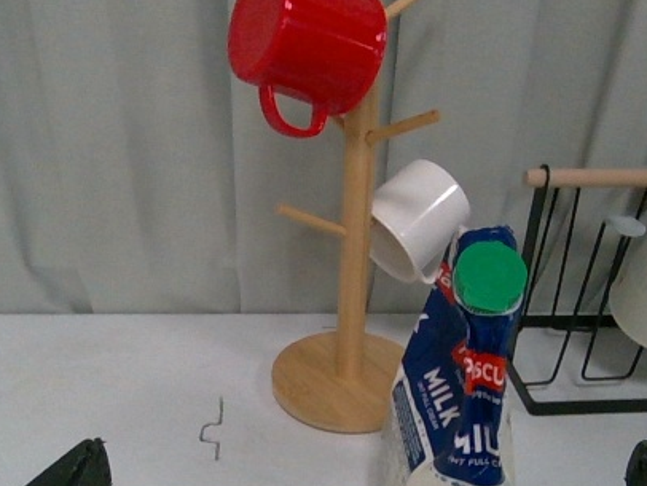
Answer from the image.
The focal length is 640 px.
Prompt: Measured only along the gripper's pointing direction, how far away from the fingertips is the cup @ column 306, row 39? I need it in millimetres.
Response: Roughly 291 millimetres ahead of the tips.

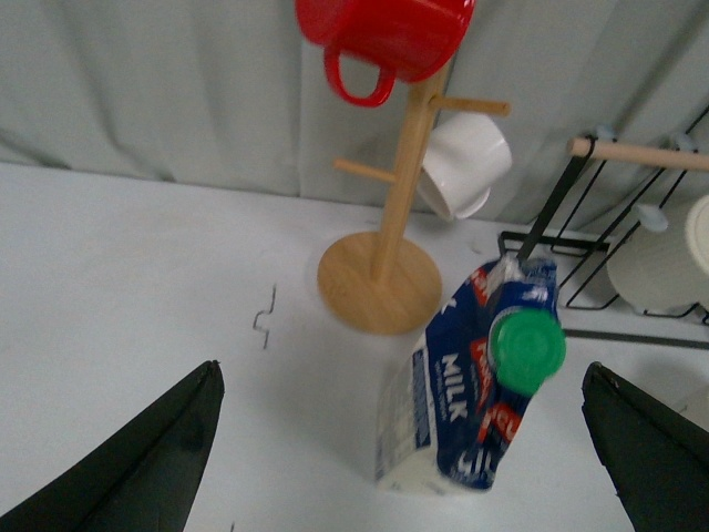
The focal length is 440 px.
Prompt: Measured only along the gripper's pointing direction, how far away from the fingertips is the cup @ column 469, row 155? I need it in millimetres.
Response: Roughly 259 millimetres ahead of the tips.

